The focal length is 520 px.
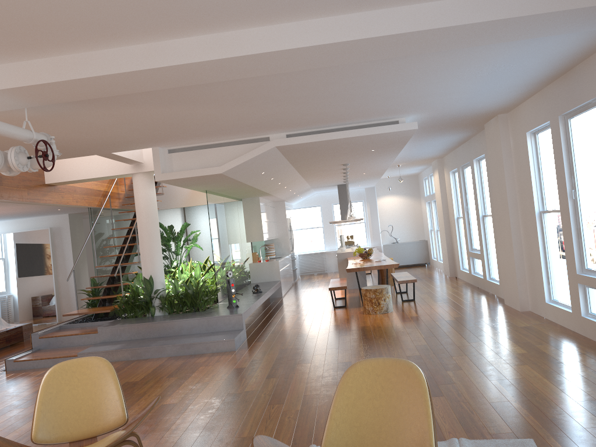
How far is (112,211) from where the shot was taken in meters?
10.5

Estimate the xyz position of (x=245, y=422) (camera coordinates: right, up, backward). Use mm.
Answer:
(-401, -1534, -3972)

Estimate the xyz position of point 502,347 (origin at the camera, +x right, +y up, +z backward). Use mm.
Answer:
(2109, -1279, -5337)

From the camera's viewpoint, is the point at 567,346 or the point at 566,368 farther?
the point at 567,346

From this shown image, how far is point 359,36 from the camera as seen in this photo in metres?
3.37

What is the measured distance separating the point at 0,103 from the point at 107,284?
546 centimetres

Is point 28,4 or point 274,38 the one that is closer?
point 28,4

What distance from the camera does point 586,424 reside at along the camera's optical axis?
3.29 metres

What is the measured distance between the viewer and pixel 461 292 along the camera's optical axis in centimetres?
930

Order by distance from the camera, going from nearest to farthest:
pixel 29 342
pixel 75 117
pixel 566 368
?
pixel 566 368
pixel 75 117
pixel 29 342

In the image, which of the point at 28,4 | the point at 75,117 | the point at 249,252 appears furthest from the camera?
the point at 249,252

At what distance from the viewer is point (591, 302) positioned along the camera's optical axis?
5.34 m

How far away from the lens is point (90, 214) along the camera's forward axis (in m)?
9.67

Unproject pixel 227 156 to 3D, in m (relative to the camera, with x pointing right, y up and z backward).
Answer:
(-0.92, 0.87, -6.77)

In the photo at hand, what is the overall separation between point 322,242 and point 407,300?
7.69 m

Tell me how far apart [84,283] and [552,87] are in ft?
33.4

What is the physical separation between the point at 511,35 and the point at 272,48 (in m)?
1.70

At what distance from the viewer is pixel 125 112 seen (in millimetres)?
4854

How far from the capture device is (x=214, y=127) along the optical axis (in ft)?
19.4

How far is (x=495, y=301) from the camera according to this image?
315 inches

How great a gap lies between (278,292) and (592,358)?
7481mm

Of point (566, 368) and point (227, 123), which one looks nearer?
point (566, 368)

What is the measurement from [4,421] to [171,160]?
355 cm
